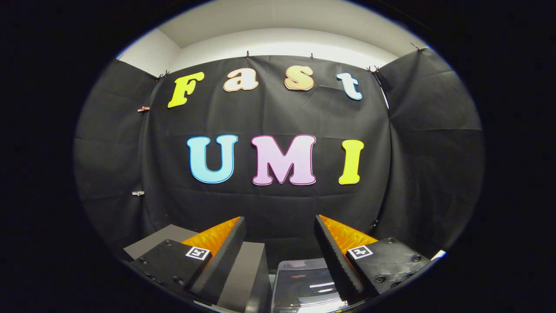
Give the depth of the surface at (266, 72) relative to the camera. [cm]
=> 72.4 cm
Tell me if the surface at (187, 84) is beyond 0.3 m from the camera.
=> yes
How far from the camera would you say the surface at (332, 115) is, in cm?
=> 76.3 cm
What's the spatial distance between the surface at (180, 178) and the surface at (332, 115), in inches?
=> 41.0 in
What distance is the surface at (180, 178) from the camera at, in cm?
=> 70.3 cm
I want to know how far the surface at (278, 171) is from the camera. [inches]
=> 29.3 in
